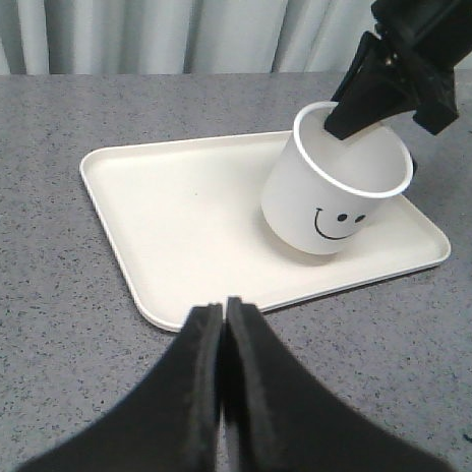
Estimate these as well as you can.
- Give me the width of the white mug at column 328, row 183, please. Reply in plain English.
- It's about 80mm across.
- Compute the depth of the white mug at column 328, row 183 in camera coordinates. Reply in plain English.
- 343mm or so.
